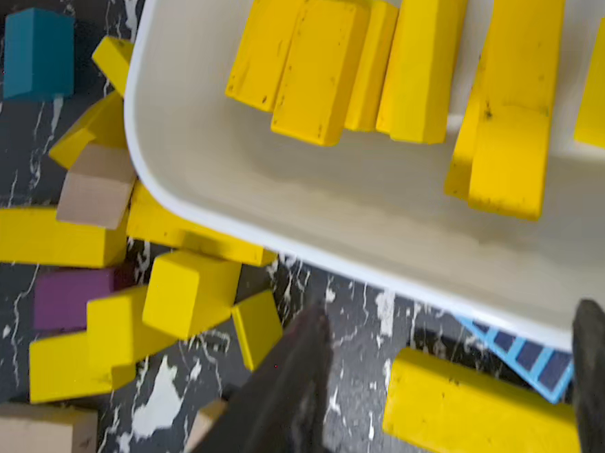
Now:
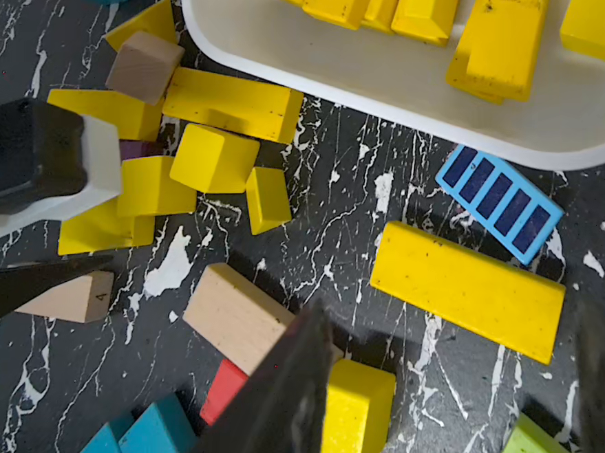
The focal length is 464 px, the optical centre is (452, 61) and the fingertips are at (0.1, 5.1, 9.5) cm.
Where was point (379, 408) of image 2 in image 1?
out of view
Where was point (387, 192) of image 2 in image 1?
[390, 312]
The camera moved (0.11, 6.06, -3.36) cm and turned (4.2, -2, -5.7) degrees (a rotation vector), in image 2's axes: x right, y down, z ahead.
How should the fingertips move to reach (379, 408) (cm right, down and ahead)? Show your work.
Match in image 1: out of view, so can't triangulate
Depth by eye ≈ 21.3 cm
Right of the camera ≈ -3.3 cm
Down from the camera ≈ 14.9 cm
From the fingertips = (right, down, depth) − fingertips = (-3.3, 14.9, 21.3) − (0.1, 5.1, 9.5) = (-3.4, 9.8, 11.8) cm
Is that point where the fingertips would close? no
